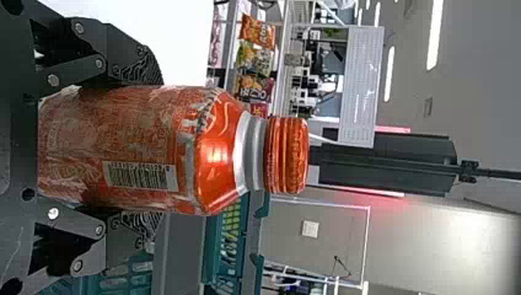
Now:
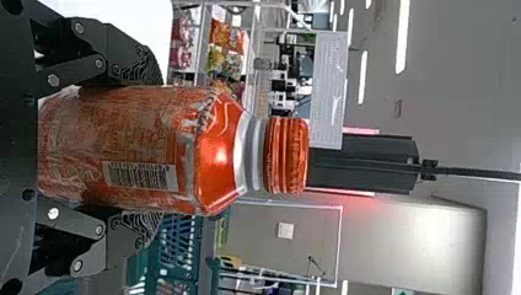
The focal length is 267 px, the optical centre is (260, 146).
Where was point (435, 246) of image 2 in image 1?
[469, 252]
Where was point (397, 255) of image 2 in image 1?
[427, 259]
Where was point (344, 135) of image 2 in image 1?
[376, 134]
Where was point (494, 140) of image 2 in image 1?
out of view
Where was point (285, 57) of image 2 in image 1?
[308, 53]
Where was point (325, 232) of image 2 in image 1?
[350, 232]
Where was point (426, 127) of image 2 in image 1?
[460, 126]
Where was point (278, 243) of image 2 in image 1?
[302, 242]
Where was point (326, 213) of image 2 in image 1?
[352, 213]
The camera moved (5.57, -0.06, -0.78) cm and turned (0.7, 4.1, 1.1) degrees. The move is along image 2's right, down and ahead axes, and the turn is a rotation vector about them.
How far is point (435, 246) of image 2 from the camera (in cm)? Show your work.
Match in image 1: (469, 252)
Lens distortion: small
Corrected for the turn = (469, 252) rotated by (-0.7, -4.1, -1.1) degrees = (443, 247)
Parallax in x = 443 - 435 = 8 px, too small to triangulate
Depth by eye ≈ 210.0 cm
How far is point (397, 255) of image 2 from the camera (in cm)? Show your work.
Match in image 1: (427, 259)
Lens distortion: small
Corrected for the turn = (427, 259) rotated by (-0.7, -4.1, -1.1) degrees = (404, 255)
Parallax in x = 404 - 397 = 7 px, too small to triangulate
Depth by eye ≈ 213.8 cm
